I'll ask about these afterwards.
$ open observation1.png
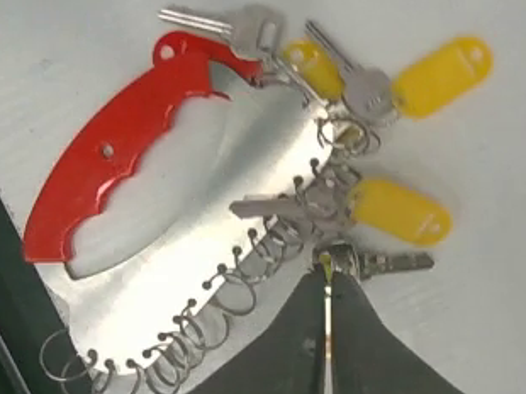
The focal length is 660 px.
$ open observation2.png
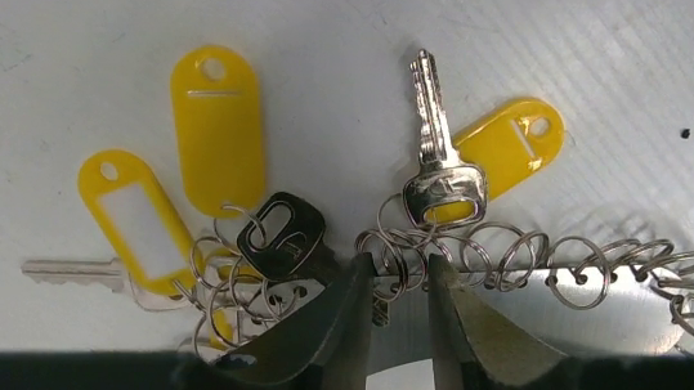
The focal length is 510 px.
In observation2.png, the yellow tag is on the left.
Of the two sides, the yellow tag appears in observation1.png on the right.
